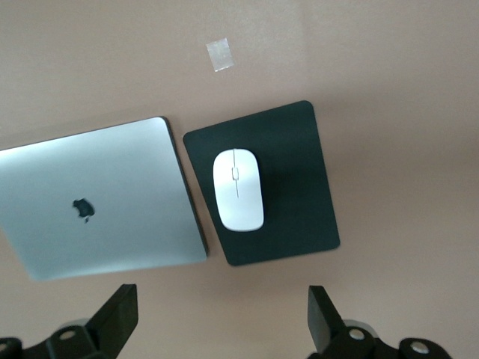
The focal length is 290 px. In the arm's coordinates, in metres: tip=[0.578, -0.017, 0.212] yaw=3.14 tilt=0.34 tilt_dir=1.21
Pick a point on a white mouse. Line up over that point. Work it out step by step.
White mouse: at (235, 166)
Where the gripper would land: (253, 167)
Offset right in the image ≈ -0.022 m
Offset up in the image ≈ 0.001 m
Image right, in the arm's axes = (cos(yaw), sin(yaw)) = (cos(3.14), sin(3.14)) = (-1.000, 0.002)
Image up, in the arm's axes = (-sin(yaw), cos(yaw)) = (-0.002, -1.000)
Move = offset right · image right + offset up · image up = -0.022 · (-1.000, 0.002) + 0.001 · (-0.002, -1.000) = (0.022, -0.001) m
Goal = tip + move = (0.578, -0.017) + (0.022, -0.001) = (0.600, -0.018) m
Distance to move = √(0.022² + (-0.001)²) = 0.022 m
Already lined up (within 0.02 m)? 0.022 ≥ 0.02, so no
